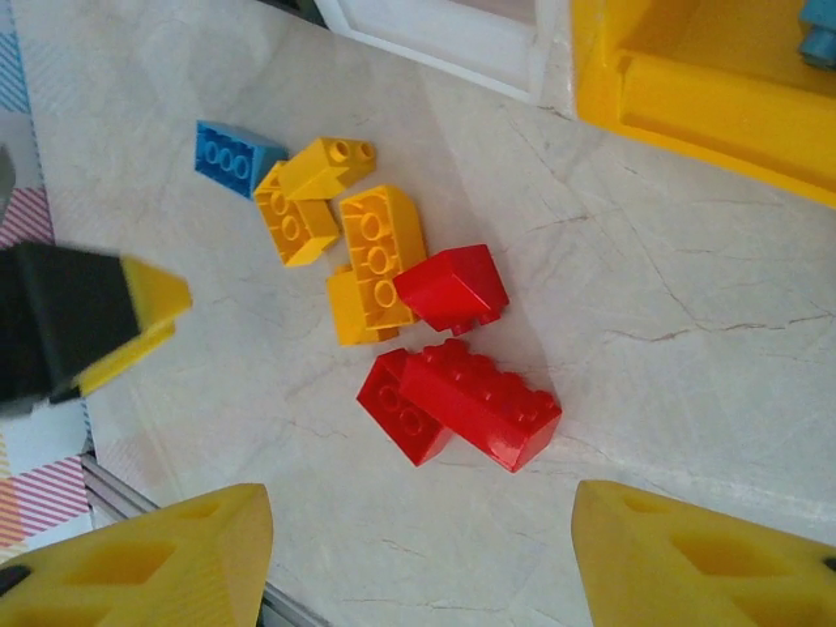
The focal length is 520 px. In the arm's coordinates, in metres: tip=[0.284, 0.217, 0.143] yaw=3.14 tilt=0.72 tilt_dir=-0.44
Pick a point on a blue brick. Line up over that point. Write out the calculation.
Blue brick: at (237, 157)
Spot straight below the gripper: (636, 358)
Offset right in the image ≈ -0.219 m
Offset up in the image ≈ 0.091 m
Image right, in the arm's axes = (cos(yaw), sin(yaw)) = (cos(3.14), sin(3.14)) = (-1.000, 0.002)
Image up, in the arm's axes = (-sin(yaw), cos(yaw)) = (-0.002, -1.000)
Move = offset right × image right + offset up × image up = -0.219 × (-1.000, 0.002) + 0.091 × (-0.002, -1.000) = (0.219, -0.091) m
Goal = tip + move = (0.284, 0.217) + (0.219, -0.091) = (0.503, 0.126) m
Distance to move = √(0.219² + (-0.091)²) = 0.237 m
Lined up before the move (within 0.02 m)? 0.237 ≥ 0.02, so no
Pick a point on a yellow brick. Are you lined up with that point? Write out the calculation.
Yellow brick: at (332, 163)
Spot straight below the gripper: (636, 358)
Offset right in the image ≈ -0.131 m
Offset up in the image ≈ 0.079 m
Image right, in the arm's axes = (cos(yaw), sin(yaw)) = (cos(3.14), sin(3.14)) = (-1.000, 0.002)
Image up, in the arm's axes = (-sin(yaw), cos(yaw)) = (-0.002, -1.000)
Move = offset right × image right + offset up × image up = -0.131 × (-1.000, 0.002) + 0.079 × (-0.002, -1.000) = (0.131, -0.079) m
Goal = tip + move = (0.284, 0.217) + (0.131, -0.079) = (0.415, 0.138) m
Distance to move = √(0.131² + (-0.079)²) = 0.153 m
Lined up (within 0.02 m)? 0.153 ≥ 0.02, so no
